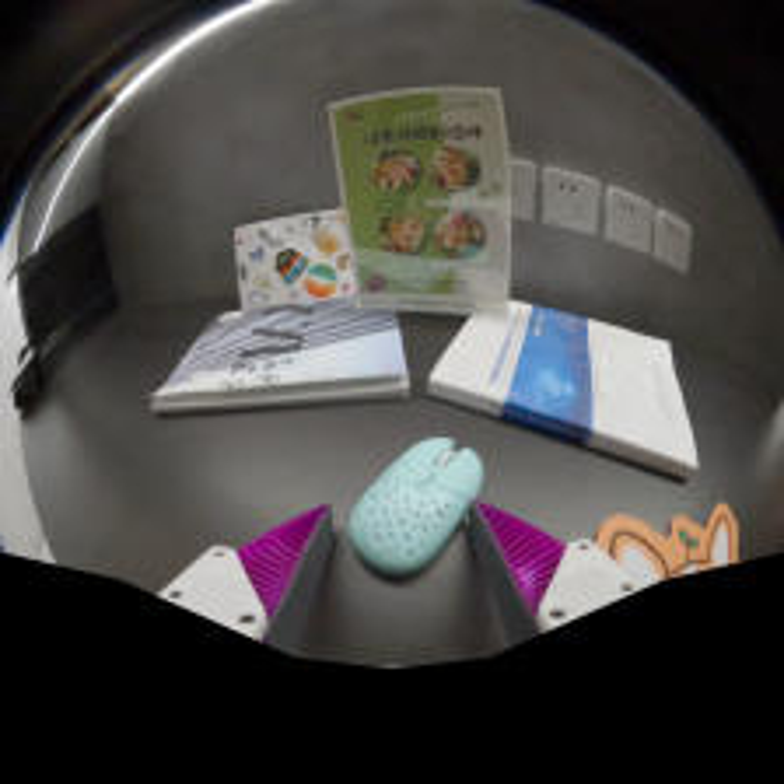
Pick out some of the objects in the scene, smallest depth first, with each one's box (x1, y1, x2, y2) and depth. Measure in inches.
white wall socket: [161, 546, 270, 640]; 2.7 in
light blue computer mouse: [350, 438, 483, 574]; 6.3 in
green menu sign: [329, 88, 511, 312]; 12.0 in
white wall socket: [542, 168, 602, 234]; 12.2 in
white wall socket: [511, 158, 536, 220]; 12.2 in
gray and white book: [150, 301, 410, 413]; 13.4 in

